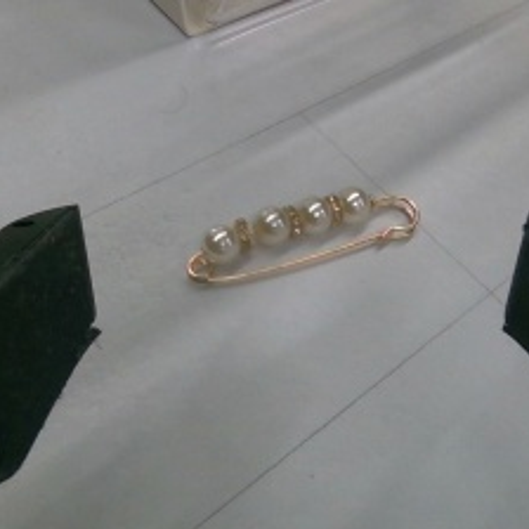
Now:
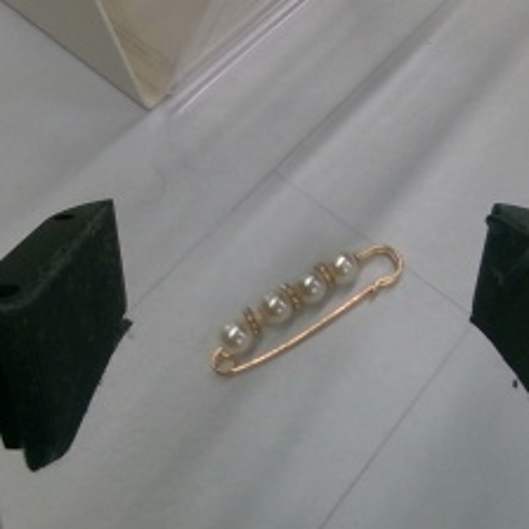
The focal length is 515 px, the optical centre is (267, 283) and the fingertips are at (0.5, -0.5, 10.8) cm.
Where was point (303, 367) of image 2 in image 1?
[289, 296]
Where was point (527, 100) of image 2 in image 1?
out of view
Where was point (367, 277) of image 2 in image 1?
[377, 225]
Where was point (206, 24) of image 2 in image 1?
out of view
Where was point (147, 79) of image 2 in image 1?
[196, 11]
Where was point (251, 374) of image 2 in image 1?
[228, 289]
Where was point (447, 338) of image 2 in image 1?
[455, 304]
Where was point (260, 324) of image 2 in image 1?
[251, 239]
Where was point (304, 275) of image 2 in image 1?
[310, 200]
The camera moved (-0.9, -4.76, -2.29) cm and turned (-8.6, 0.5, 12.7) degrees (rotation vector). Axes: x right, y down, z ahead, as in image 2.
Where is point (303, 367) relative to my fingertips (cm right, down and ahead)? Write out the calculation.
In image 1: (289, 296)
Lens distortion: small
With the camera's turn undone = (289, 296) rotated by (8.6, -0.5, -12.7) degrees = (278, 214)
Disparity in y = 214 - 367 = -153 px
Pixels from centre = 214 - 283 = -69 px
Depth = (focal length * move down - pixels from centre * move ahead) / disparity = (515 * (-4.76) - (-69) * (-2.29)) / (-153) = (-2451.4 - 158.01) / (-153) = -2609.41 / (-153) = 17.1 cm
Right of the camera = (x - centre x) * depth / focal length = (303 - 267) * 17.1 / 515 = 1.2 cm
Down from the camera = (y - centre y) * depth / focal length = (367 - 283) * 17.1 / 515 = 2.8 cm
Offset = (right, down, depth) - fingertips = (1.2, 2.8, 17.1) - (0.5, -0.5, 10.8) = (0.7, 3.3, 6.3) cm
Would closing now pinch that exact spot? no
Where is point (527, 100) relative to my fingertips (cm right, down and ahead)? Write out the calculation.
In image 1: out of view, so can't triangulate
Depth: about 21.1 cm
Right of the camera: about 10.8 cm
Down from the camera: about -7.6 cm
Offset = (right, down, depth) - fingertips = (10.8, -7.6, 21.1) - (0.5, -0.5, 10.8) = (10.3, -7.1, 10.3) cm
Would closing now pinch that exact spot? no
